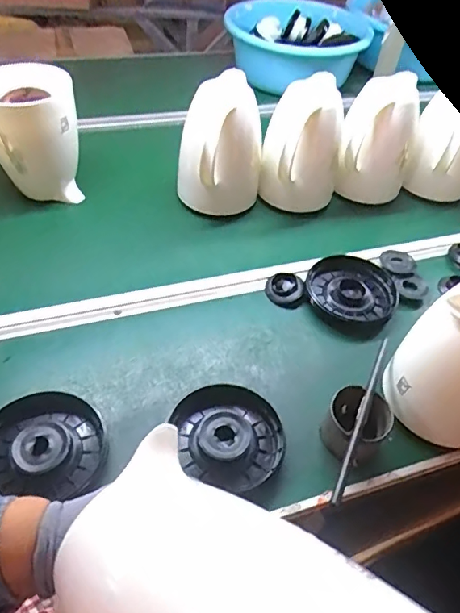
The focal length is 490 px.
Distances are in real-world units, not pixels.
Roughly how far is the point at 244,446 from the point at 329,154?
521mm

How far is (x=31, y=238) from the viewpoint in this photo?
75.7 cm

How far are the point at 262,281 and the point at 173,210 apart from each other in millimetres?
218

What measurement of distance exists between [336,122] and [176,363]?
471 mm

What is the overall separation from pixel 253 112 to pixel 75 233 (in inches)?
13.59

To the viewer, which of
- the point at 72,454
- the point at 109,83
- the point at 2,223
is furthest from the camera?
the point at 109,83

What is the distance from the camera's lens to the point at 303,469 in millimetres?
589

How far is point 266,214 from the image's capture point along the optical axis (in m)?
0.878

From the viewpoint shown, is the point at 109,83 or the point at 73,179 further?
the point at 109,83

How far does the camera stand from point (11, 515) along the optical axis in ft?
1.082

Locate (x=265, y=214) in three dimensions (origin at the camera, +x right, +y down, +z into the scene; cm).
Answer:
(6.2, -16.3, 87.8)

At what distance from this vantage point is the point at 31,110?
68.0 cm

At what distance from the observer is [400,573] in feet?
2.362

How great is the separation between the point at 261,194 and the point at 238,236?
0.266 ft

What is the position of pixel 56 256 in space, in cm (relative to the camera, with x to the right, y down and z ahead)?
(-26.9, -7.8, 76.3)

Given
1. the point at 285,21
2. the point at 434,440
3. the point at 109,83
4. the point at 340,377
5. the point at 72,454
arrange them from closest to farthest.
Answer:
the point at 72,454 → the point at 434,440 → the point at 340,377 → the point at 109,83 → the point at 285,21

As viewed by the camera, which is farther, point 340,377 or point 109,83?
point 109,83

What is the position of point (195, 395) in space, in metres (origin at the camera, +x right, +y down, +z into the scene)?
(-0.042, 0.109, 0.601)

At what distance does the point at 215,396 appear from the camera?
605 mm

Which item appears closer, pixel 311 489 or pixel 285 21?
pixel 311 489

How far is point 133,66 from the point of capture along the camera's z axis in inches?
43.14

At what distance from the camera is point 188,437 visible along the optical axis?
1.908 feet

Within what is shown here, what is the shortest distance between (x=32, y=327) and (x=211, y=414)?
0.274 meters
